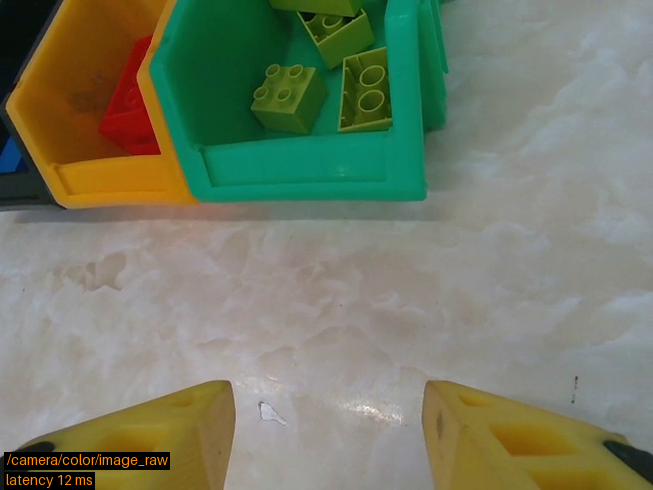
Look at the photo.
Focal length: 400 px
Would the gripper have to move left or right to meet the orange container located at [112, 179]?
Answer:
left
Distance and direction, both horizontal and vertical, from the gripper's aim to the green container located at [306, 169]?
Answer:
left by 0.9 cm, up by 2.7 cm
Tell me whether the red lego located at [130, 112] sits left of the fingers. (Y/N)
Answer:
Y
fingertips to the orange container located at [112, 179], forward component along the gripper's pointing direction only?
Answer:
16.0 cm
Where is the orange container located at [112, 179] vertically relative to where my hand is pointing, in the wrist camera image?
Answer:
up by 0.8 cm
